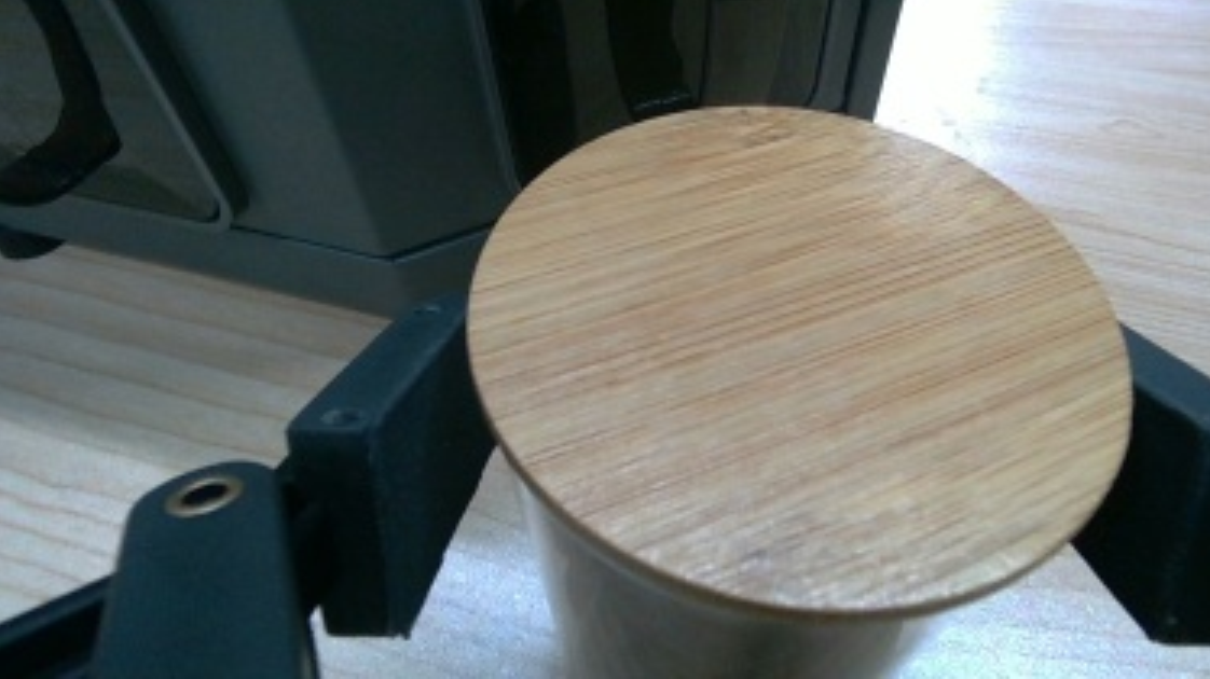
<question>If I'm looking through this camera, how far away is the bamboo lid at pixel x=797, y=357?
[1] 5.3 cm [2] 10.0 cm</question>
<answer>[1]</answer>
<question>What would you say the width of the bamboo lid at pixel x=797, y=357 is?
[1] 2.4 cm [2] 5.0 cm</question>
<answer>[2]</answer>
